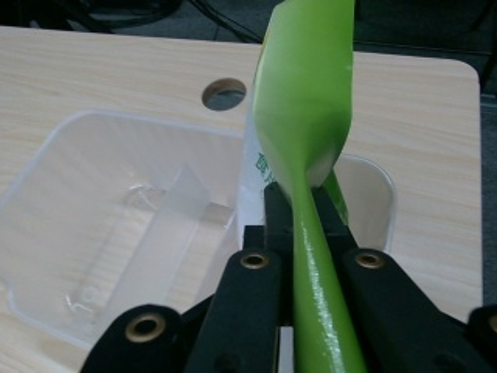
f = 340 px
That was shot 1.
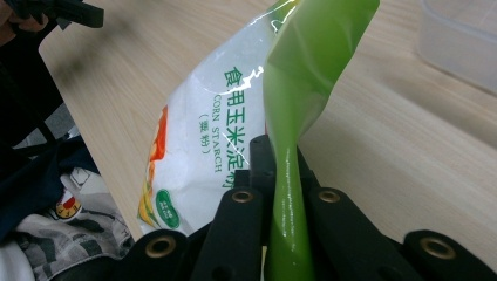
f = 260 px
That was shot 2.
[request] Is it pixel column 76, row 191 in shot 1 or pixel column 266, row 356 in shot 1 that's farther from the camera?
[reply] pixel column 76, row 191 in shot 1
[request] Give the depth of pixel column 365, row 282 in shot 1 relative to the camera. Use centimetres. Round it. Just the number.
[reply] 6
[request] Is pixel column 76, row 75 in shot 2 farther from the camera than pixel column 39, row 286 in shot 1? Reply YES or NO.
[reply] YES
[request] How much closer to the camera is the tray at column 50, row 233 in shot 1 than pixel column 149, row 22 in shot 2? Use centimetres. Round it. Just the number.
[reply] 9
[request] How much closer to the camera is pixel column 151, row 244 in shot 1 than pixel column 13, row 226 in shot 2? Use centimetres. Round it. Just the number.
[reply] 4
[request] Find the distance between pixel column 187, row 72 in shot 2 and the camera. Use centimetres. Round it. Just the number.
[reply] 28
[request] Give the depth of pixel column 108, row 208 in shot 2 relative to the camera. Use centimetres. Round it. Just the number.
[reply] 27
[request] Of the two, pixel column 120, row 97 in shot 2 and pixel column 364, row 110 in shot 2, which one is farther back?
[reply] pixel column 120, row 97 in shot 2
